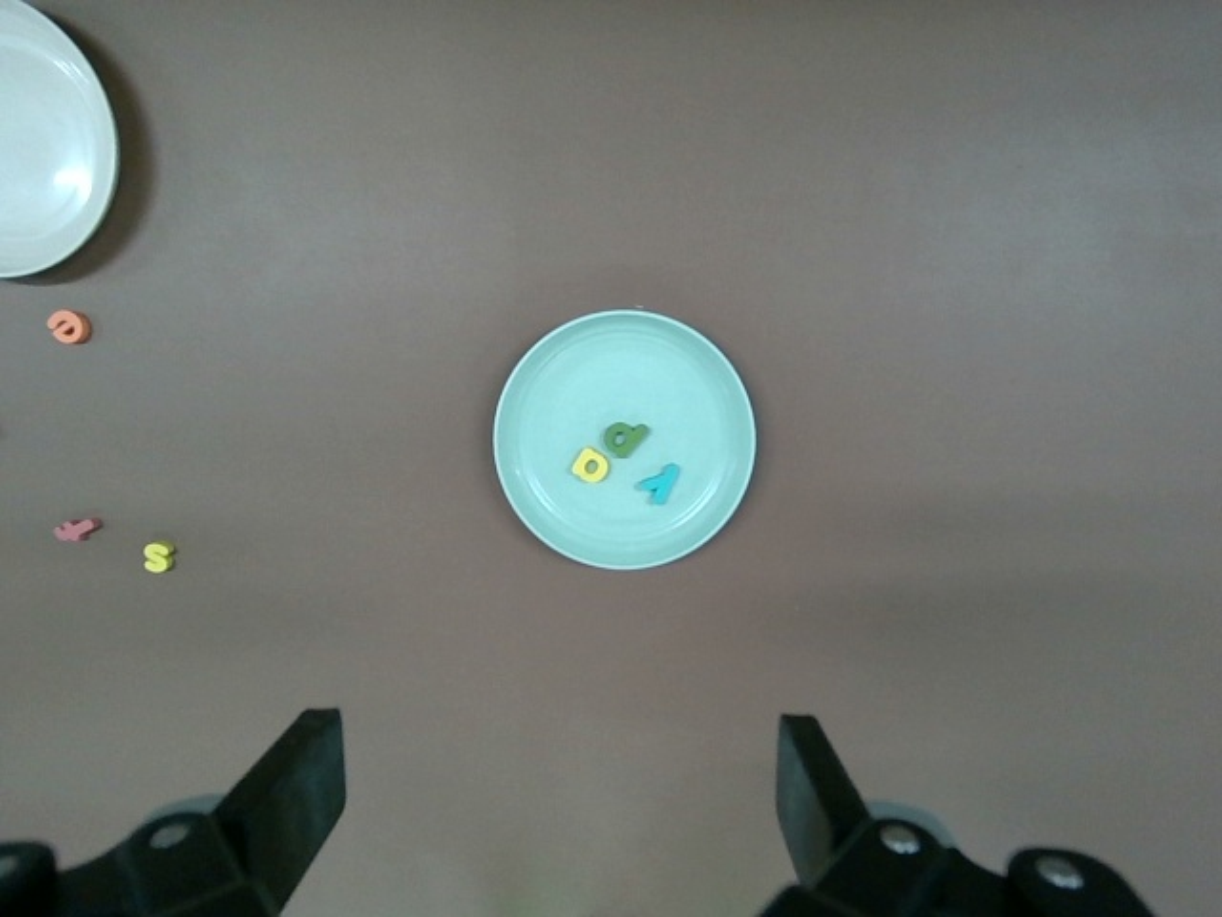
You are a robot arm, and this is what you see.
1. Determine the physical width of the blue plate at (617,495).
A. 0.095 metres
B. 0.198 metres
B
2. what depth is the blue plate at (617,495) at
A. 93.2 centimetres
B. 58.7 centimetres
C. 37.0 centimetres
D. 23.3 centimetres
B
